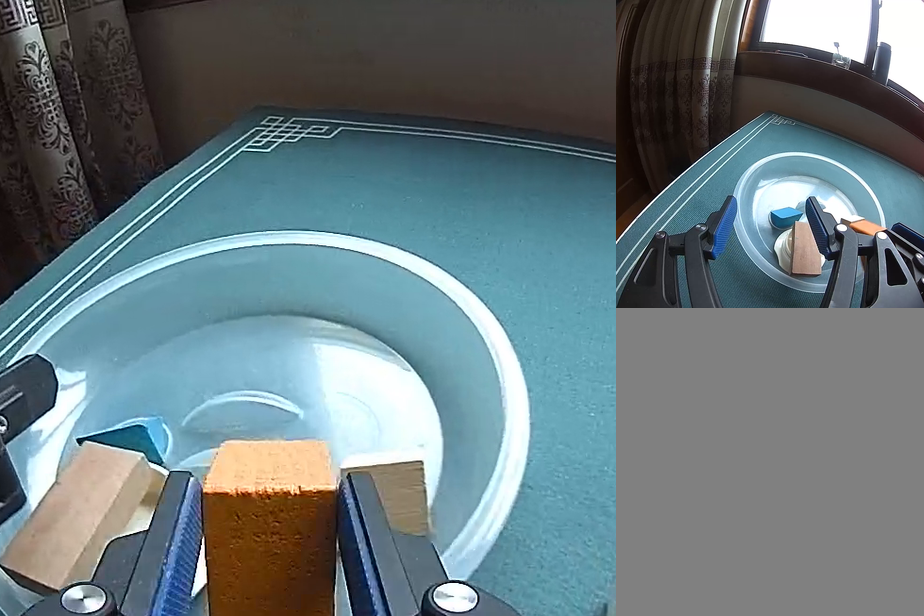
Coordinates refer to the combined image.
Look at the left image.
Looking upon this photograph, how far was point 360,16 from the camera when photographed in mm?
503

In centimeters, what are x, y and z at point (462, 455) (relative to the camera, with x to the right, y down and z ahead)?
(5.8, 5.4, 20.5)

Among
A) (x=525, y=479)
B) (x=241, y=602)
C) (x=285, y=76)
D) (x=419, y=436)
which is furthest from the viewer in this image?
(x=285, y=76)

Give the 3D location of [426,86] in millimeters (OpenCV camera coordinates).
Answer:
(113, -209, 514)

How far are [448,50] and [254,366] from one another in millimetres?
370

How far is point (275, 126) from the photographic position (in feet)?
1.686

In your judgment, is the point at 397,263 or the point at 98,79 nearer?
the point at 397,263

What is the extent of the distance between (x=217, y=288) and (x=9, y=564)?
179mm

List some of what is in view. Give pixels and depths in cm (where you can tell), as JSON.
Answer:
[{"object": "orange block", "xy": [268, 542], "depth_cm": 10.2}, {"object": "pale cube", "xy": [387, 489]}, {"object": "clear plastic bowl", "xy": [498, 373]}]

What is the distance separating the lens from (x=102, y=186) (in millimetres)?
716

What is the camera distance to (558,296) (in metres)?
0.278

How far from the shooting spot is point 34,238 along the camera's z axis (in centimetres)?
76.3

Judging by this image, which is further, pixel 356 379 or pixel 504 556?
pixel 356 379

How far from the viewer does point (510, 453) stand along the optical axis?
17.4 cm

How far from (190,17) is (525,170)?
0.424m

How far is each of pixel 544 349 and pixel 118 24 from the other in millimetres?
607

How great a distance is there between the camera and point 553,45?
1.404 ft

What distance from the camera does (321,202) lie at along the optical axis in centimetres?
38.6
